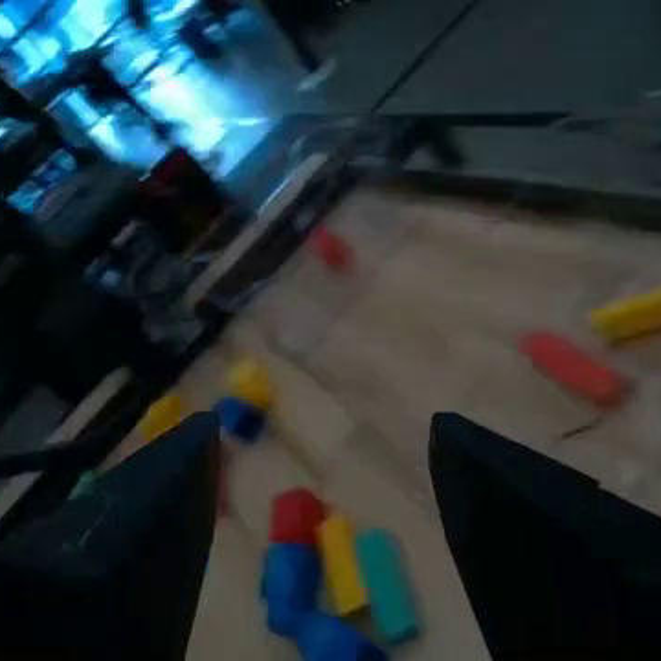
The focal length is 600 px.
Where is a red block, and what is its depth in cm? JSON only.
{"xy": [298, 507], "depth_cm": 45.6}
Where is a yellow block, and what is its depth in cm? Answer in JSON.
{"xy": [638, 314], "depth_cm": 38.4}
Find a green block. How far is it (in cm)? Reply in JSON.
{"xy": [380, 560], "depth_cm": 40.0}
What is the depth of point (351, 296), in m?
0.636
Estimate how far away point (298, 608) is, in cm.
41.1
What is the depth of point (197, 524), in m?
0.086
